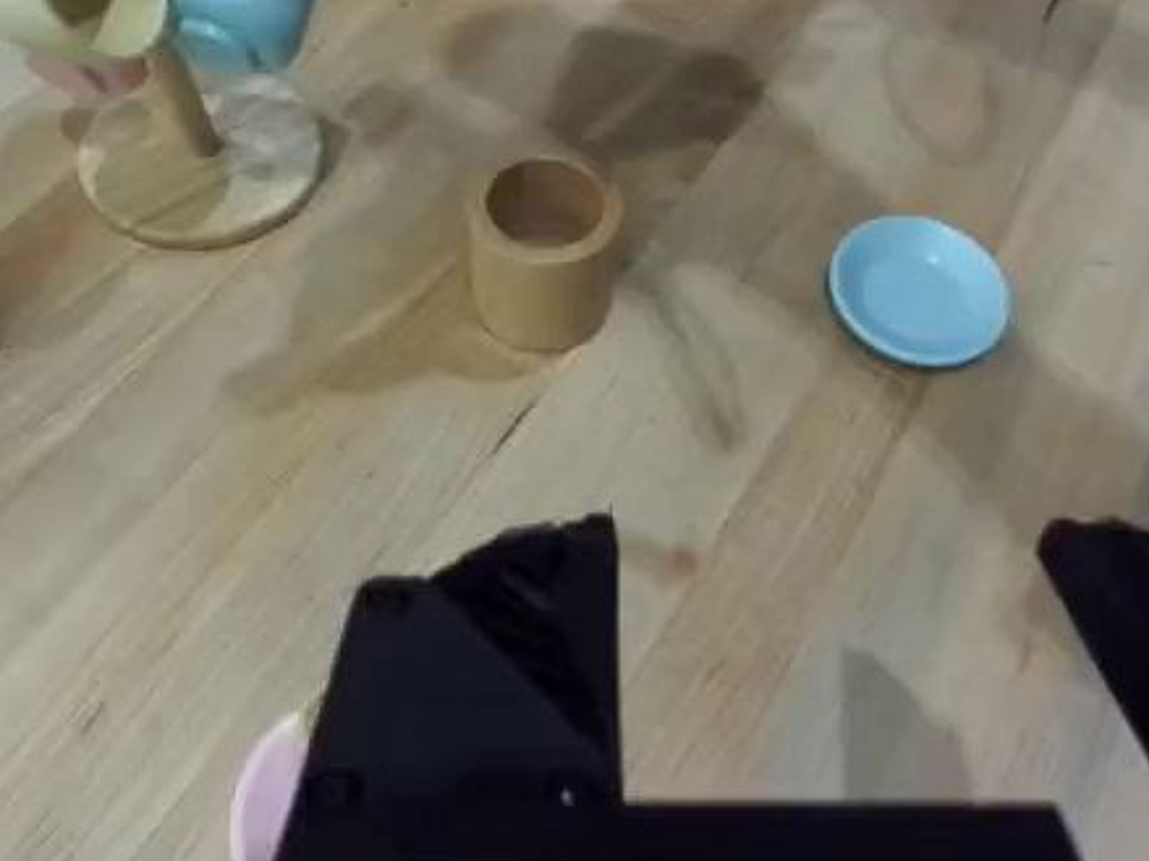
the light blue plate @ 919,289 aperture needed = 8 centimeters.
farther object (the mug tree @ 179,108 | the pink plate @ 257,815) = The mug tree.
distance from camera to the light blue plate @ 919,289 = 42 centimeters.
